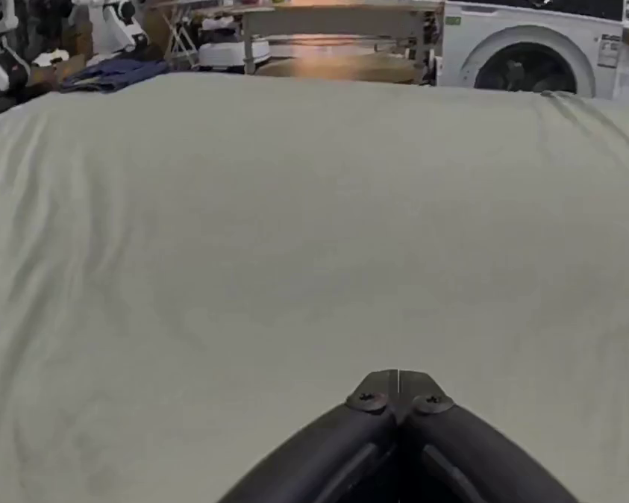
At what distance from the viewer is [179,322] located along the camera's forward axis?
0.311m

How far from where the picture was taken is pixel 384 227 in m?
0.399

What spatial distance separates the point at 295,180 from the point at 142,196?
184 mm

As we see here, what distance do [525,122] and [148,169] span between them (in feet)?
1.970

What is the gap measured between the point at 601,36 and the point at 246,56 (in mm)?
1441

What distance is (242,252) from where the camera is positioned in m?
0.381

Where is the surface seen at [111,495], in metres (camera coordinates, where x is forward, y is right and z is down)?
(0.200, -0.117, 0.137)

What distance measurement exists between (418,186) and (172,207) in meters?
0.277

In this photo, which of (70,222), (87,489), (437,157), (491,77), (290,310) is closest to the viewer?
(87,489)

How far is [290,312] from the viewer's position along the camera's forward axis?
314mm

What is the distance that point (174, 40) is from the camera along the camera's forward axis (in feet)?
13.658

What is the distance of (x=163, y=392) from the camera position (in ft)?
0.852

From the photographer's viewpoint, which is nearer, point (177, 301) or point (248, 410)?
point (248, 410)

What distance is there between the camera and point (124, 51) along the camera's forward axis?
3.303m

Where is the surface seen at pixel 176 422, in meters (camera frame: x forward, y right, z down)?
(0.242, -0.086, 0.104)

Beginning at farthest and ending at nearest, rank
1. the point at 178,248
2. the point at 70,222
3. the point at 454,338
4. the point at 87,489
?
the point at 70,222
the point at 178,248
the point at 454,338
the point at 87,489

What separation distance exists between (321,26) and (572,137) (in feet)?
3.698

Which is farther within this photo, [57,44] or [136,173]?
[57,44]

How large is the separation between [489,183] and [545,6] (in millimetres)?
963

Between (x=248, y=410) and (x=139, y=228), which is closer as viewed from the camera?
(x=248, y=410)

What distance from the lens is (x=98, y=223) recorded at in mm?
435

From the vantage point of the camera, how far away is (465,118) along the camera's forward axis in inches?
26.36

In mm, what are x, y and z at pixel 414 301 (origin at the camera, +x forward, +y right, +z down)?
(311, 74, 38)
